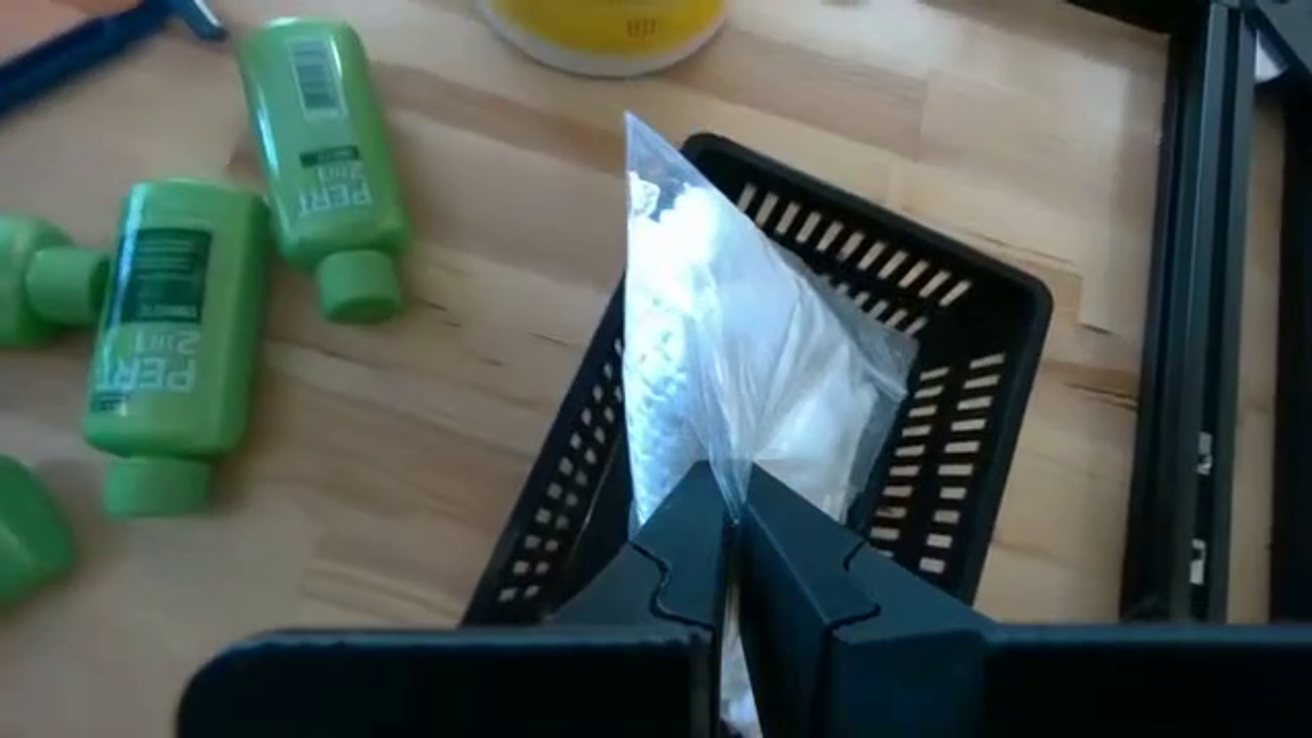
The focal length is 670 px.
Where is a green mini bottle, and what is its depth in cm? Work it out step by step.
Location: (312, 99)
Opposite edges: (268, 184), (390, 156)
Apparent size = √((390 − 268)² + (184 − 156)²) = 125 px
Real size ≈ 3.7 cm
Depth = focal length × real size / apparent size = 670 × 3.7 / 125 = 19.8 cm
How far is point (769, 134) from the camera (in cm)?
25.6
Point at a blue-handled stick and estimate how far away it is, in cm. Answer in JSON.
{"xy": [97, 39], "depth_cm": 22.0}
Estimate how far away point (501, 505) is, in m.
0.209
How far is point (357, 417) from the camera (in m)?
0.209
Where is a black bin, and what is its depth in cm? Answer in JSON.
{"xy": [987, 380], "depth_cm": 18.3}
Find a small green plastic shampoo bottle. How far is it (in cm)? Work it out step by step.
Location: (185, 300)
Opposite edges: (151, 516), (200, 183)
Apparent size = √((200 − 151)² + (516 − 183)²) = 337 px
Real size ≈ 9.7 cm
Depth = focal length × real size / apparent size = 670 × 9.7 / 337 = 19.3 cm
